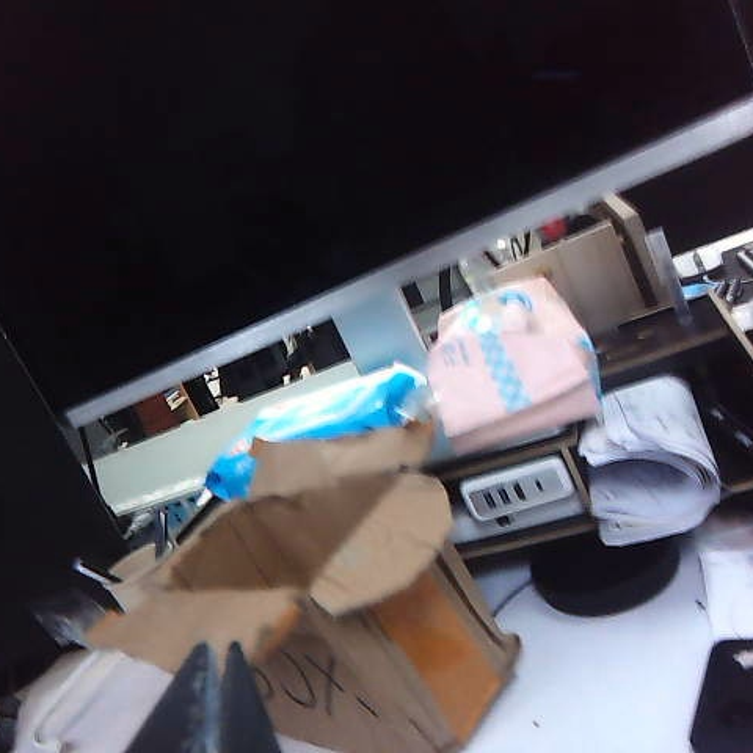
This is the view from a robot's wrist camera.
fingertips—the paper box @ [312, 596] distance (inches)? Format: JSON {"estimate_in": 11.7}
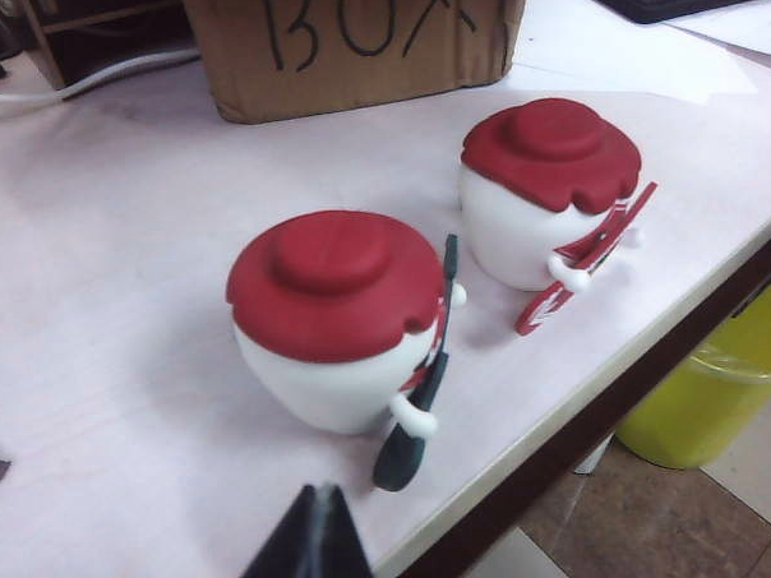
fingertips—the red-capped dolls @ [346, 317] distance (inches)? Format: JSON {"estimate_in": 2.7}
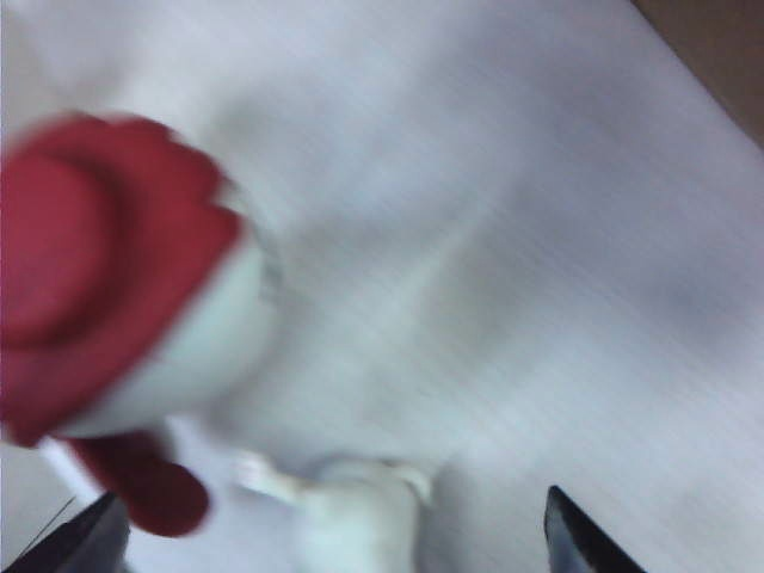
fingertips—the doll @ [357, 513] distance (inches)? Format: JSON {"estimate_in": 1.9}
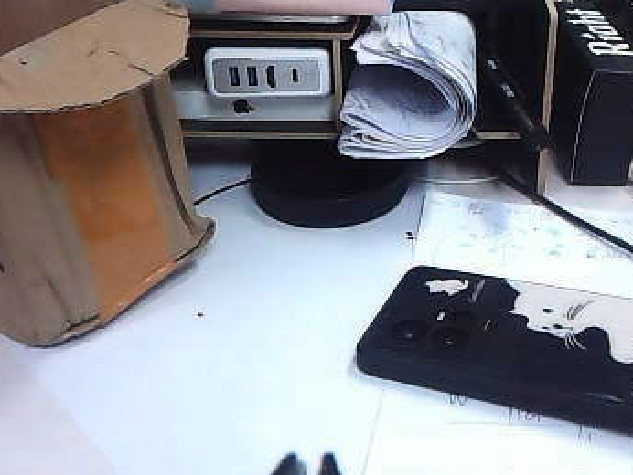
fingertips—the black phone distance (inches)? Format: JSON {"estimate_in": 11.1}
